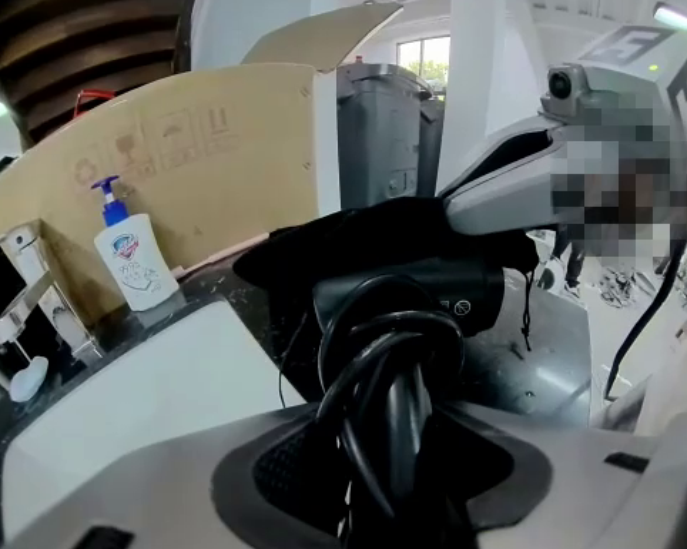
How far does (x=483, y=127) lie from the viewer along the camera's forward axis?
85.6 cm

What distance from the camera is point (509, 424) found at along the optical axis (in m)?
0.054

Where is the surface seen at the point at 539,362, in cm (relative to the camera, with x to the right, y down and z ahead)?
(16.9, 7.6, 13.0)

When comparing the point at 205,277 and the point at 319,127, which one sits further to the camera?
the point at 319,127

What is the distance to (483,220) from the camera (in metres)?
0.098

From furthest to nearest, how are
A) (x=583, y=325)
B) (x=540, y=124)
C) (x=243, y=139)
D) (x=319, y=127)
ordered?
1. (x=319, y=127)
2. (x=243, y=139)
3. (x=583, y=325)
4. (x=540, y=124)

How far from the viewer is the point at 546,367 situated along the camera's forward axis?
125 millimetres

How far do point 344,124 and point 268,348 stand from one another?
0.895m

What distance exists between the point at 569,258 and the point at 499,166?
2177 millimetres

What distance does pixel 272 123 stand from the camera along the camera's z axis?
12.05 inches

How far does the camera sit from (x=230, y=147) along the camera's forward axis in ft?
0.942

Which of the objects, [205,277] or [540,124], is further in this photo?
[205,277]

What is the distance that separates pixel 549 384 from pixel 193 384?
312mm

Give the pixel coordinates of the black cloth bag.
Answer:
(338, 241)

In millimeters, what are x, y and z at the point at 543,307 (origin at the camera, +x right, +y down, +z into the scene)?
(233, 34, 184)

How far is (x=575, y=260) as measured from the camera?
123.1 centimetres

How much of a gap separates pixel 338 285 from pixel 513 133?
162 millimetres

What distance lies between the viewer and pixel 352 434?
88 millimetres
